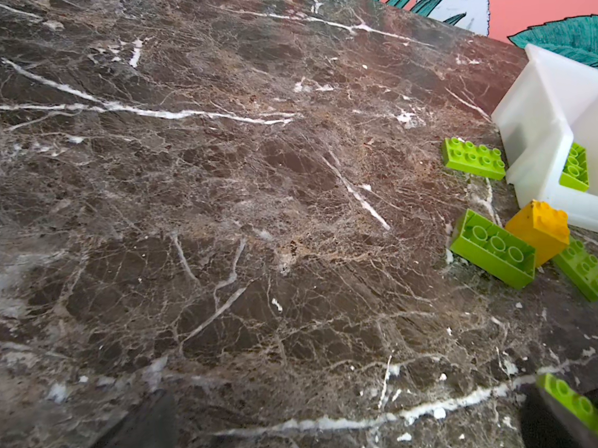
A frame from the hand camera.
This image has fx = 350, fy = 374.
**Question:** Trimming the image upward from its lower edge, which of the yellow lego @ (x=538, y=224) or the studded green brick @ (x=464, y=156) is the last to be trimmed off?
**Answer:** the studded green brick

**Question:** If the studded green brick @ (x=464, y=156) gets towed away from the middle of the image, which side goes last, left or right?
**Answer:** left

